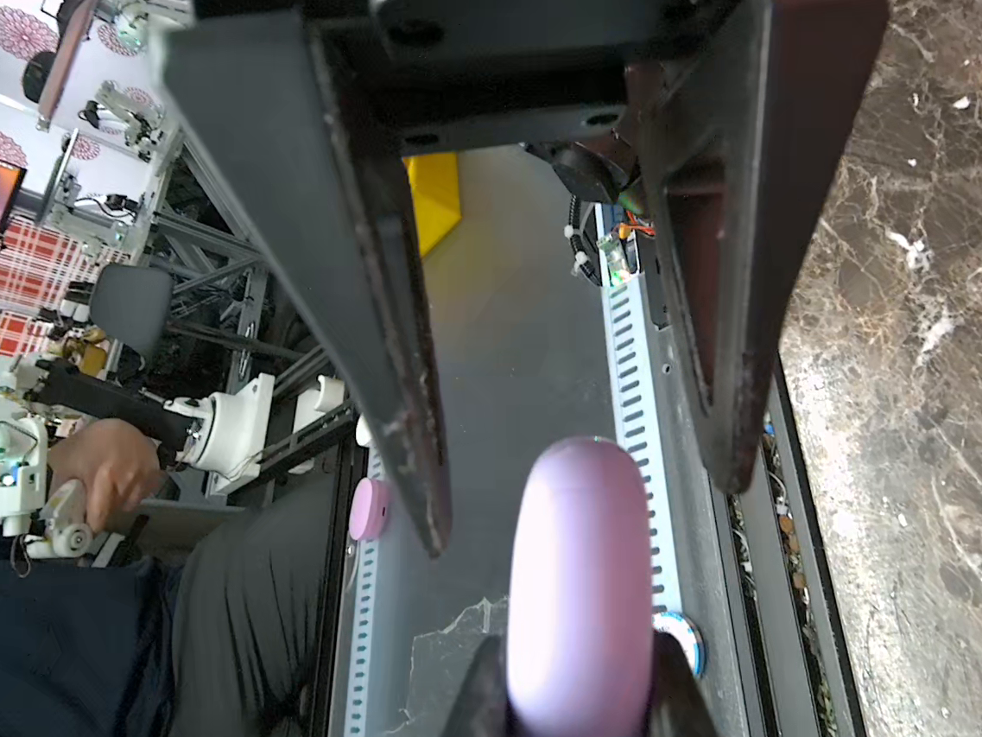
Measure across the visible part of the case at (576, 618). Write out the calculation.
Real span: about 2.0 cm
Endpoints: (508, 614), (655, 623)
Apparent span = sqrt((655 - 508)^2 + (623 - 614)^2) = 147 px
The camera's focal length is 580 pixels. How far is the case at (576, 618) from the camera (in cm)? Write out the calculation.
Depth = focal length * real span / apparent span = 580 * 2.0 / 147 = 7.9 cm
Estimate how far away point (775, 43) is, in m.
0.080
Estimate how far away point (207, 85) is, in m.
0.072
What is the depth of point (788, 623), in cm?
31.6
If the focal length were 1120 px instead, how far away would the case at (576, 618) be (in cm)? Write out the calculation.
Depth = focal length * real span / apparent span = 1120 * 2.0 / 147 = 15.2 cm
